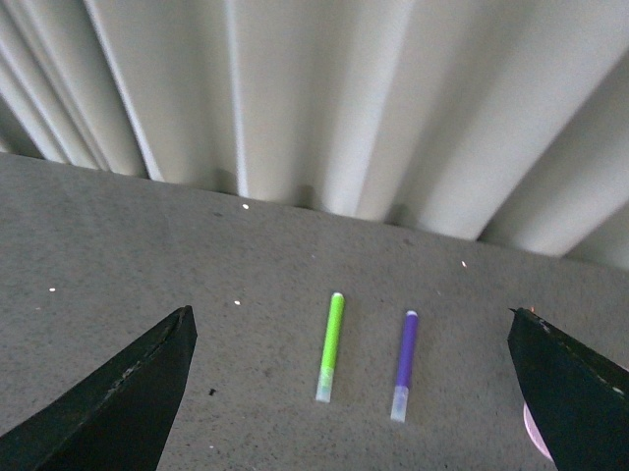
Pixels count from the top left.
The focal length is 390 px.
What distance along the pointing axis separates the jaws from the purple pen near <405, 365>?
approximately 0.251 m

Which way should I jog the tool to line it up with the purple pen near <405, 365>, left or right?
right

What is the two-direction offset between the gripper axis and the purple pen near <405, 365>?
right by 0.100 m, then down by 0.292 m

